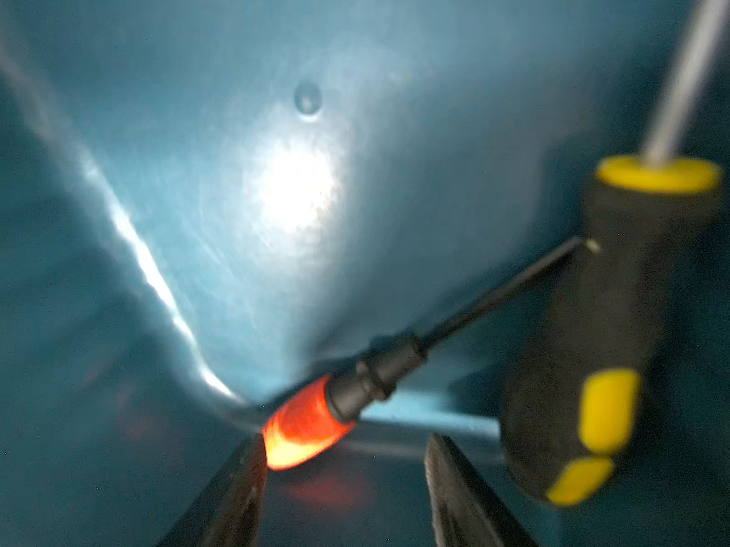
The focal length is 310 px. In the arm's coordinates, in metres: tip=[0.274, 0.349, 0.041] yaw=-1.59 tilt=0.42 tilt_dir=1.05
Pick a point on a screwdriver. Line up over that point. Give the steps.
Screwdriver: at (289, 428)
Spot straight below the gripper: (374, 402)
Gap right in the image ~ -0.027 m
Gap up in the image ~ -0.006 m
Image right, in the arm's axes = (cos(yaw), sin(yaw)) = (cos(-1.59), sin(-1.59)) = (-0.019, -1.000)
Image up, in the arm's axes = (-sin(yaw), cos(yaw)) = (1.000, -0.019)
Move = gap right * image right + gap up * image up = -0.027 * (-0.019, -1.000) + (-0.006) * (1.000, -0.019) = (-0.005, 0.027) m
New position = tip + move = (0.274, 0.349) + (-0.005, 0.027) = (0.269, 0.376) m
Distance to move = sqrt((-0.005)**2 + 0.027**2) = 0.027 m
Lined up before moving (within 0.02 m)? 0.027 >= 0.02, so no
